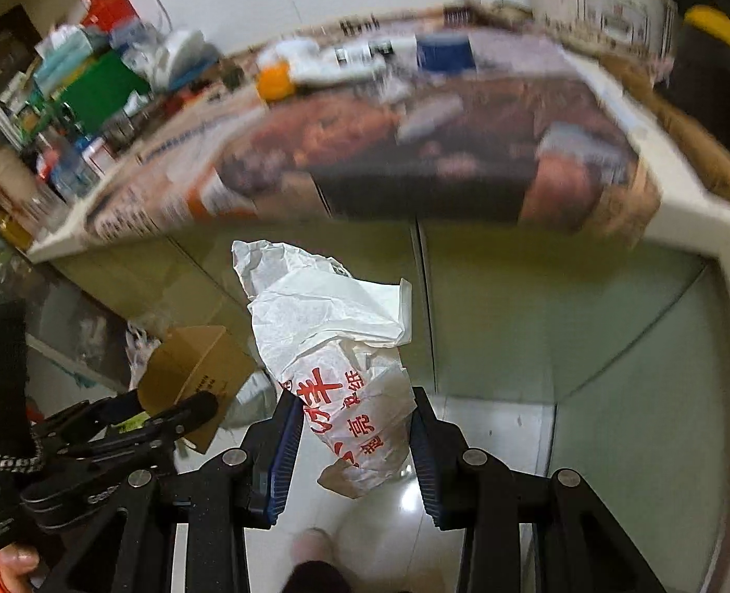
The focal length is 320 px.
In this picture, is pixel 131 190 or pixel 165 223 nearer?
pixel 165 223

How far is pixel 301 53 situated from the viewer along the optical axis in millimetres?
361

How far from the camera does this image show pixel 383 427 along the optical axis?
0.349 feet

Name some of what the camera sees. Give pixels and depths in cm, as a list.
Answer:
- cluttered counter [411,145]: 21.8 cm
- crumpled white paper wrapper [328,338]: 10.1 cm

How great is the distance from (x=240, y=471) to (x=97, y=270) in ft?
2.37

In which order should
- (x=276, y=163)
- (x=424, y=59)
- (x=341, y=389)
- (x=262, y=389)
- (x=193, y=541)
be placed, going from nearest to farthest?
(x=193, y=541) < (x=341, y=389) < (x=276, y=163) < (x=424, y=59) < (x=262, y=389)

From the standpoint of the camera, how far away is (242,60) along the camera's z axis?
59.0 cm

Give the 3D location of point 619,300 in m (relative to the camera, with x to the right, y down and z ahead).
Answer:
(0.294, -0.002, 0.284)

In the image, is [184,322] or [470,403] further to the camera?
[470,403]

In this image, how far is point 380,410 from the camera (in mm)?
104

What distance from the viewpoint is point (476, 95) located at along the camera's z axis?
0.24m

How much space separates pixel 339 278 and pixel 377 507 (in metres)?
0.83

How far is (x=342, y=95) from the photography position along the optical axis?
0.30 m

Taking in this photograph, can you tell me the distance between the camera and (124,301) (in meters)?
0.69

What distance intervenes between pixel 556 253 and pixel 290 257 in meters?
0.25

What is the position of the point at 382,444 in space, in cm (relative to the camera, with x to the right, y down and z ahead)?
(0.7, 5.5, 11.0)

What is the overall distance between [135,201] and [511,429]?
37.31 inches

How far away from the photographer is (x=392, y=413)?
10.5cm
